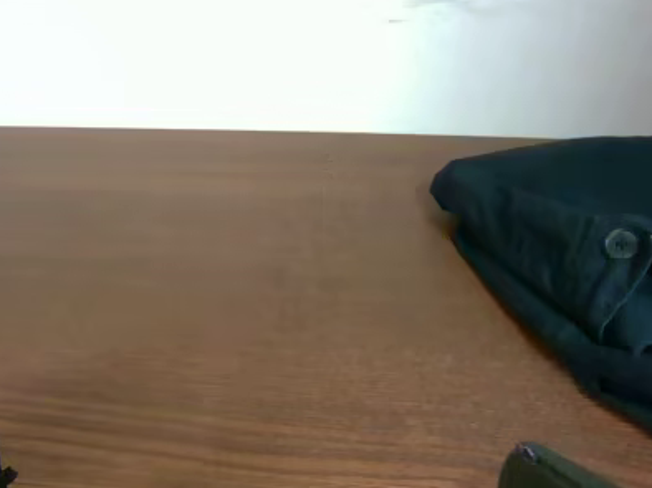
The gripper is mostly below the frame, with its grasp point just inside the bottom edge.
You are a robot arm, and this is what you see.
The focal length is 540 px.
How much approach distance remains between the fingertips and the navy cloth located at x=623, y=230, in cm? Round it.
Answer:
21
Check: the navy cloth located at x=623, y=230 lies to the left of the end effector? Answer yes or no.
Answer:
No
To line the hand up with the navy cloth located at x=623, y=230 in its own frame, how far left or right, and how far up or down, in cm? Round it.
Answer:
20 to the right, 3 down
